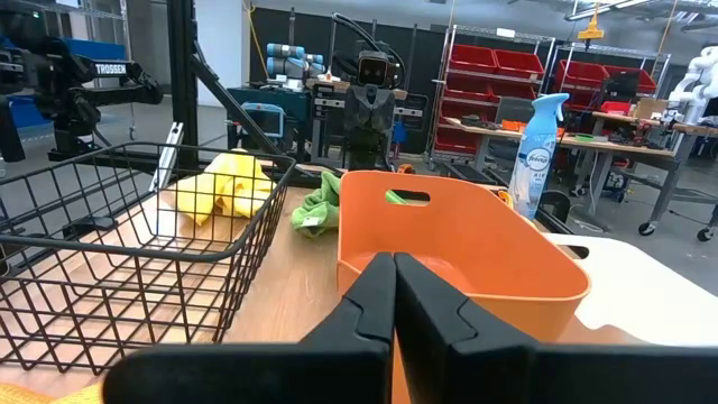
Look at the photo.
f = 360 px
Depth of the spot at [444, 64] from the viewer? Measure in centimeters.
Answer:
approx. 400.5 centimeters
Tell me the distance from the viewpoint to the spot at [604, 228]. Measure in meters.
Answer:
approx. 3.023 meters
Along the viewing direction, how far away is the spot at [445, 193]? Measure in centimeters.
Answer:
approx. 47.8 centimeters
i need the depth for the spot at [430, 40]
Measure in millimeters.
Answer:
approx. 4057 millimeters
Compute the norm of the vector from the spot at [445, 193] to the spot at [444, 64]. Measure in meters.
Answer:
approx. 3.925 meters
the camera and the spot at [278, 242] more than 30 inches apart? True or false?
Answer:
false
